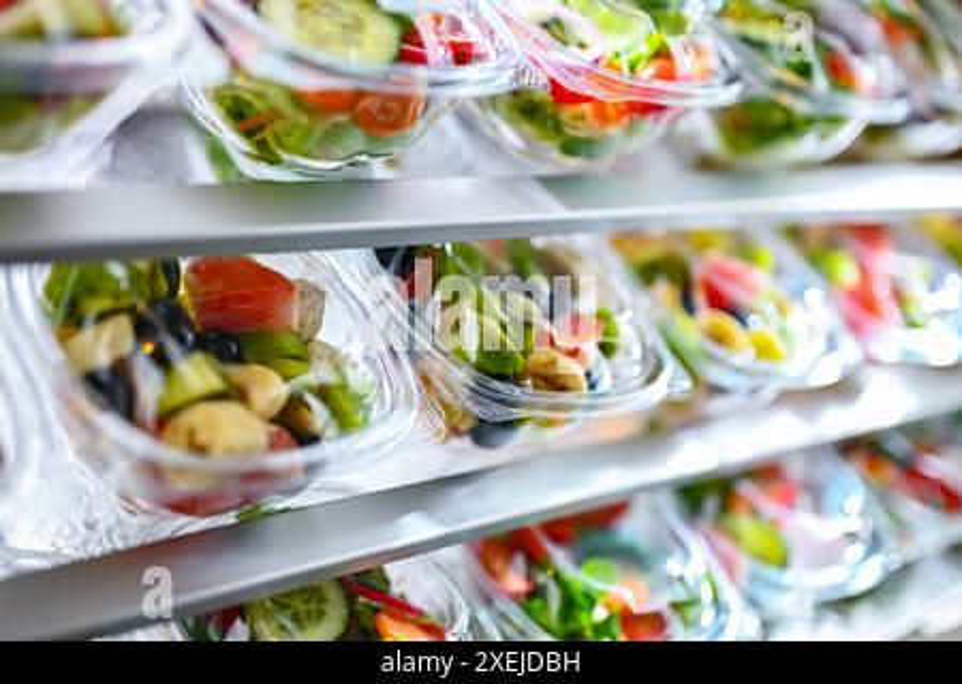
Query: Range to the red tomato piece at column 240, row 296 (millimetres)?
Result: 669 mm
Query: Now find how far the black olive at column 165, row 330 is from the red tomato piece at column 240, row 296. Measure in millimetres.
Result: 46 mm
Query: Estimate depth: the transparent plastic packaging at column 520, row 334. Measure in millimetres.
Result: 747 mm
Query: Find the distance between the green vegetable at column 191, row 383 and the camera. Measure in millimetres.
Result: 627 mm
